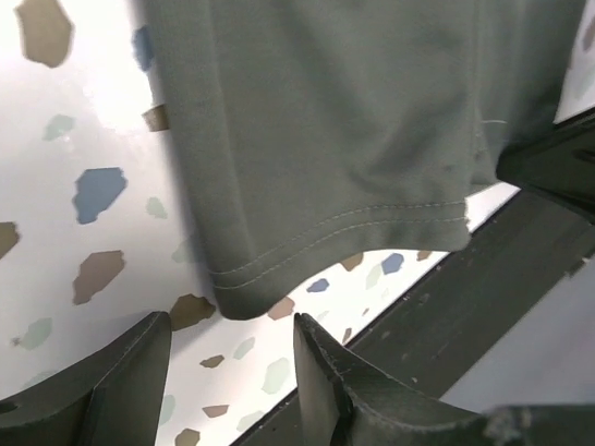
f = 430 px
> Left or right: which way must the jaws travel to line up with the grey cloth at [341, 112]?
My answer: right.
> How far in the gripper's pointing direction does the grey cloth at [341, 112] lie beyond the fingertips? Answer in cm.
5.5cm from the fingertips.
